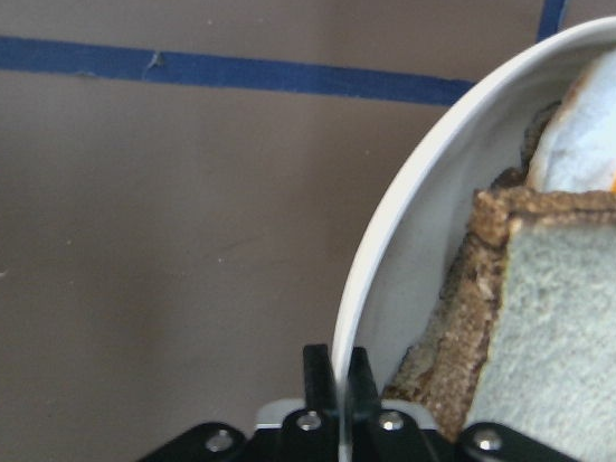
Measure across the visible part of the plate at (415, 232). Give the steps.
Physical span ≈ 12.6 cm
Edge pixels: (332, 356), (586, 22)
Span in pixels = √((586 − 332)² + (356 − 22)²) = 420 px
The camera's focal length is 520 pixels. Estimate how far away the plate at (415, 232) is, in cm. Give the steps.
Depth = focal length × physical span ÷ span in pixels = 520 × 12.6 ÷ 420 = 15.6 cm
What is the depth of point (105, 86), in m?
0.17
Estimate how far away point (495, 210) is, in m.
0.15
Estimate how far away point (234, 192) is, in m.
0.19
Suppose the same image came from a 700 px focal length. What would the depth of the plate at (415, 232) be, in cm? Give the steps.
Depth = focal length × physical span ÷ span in pixels = 700 × 12.6 ÷ 420 = 21.0 cm
